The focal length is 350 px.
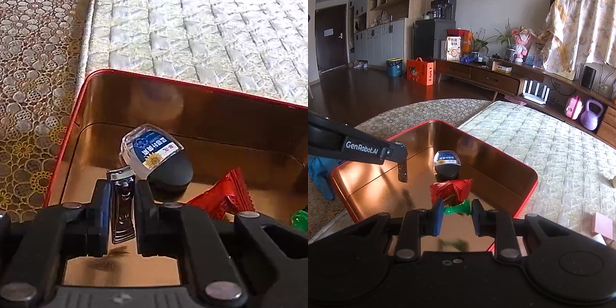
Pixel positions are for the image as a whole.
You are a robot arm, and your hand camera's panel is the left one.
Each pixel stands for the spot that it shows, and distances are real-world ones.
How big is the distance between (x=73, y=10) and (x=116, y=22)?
0.203 ft

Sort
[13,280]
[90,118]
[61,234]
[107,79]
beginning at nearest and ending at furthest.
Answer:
[13,280] < [61,234] < [107,79] < [90,118]

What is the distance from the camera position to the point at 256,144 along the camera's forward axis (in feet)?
0.90

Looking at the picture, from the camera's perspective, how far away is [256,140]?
269 millimetres

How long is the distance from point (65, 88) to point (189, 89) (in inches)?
4.97

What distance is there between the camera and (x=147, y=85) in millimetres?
232

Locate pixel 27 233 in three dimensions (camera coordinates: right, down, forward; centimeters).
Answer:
(-3.2, 2.1, 8.5)

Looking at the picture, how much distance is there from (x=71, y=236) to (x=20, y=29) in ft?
1.06

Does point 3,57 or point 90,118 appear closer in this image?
point 90,118

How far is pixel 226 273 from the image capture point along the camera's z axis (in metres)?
0.07

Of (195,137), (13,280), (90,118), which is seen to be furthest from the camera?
(195,137)

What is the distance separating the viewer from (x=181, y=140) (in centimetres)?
27.0

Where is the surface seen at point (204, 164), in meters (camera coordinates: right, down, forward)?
(0.039, 0.008, 0.265)

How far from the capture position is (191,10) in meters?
0.42

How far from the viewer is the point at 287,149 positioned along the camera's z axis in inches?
10.78

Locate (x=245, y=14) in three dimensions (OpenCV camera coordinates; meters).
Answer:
(0.131, -0.188, 0.447)

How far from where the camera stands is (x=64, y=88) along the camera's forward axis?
11.93 inches

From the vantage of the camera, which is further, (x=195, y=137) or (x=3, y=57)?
(x=3, y=57)

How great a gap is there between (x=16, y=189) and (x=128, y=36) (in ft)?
0.70

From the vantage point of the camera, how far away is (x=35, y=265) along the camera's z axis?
70 millimetres

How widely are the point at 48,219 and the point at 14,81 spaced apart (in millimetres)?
243

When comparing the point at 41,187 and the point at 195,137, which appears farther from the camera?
the point at 195,137

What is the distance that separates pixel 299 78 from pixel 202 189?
0.21 m
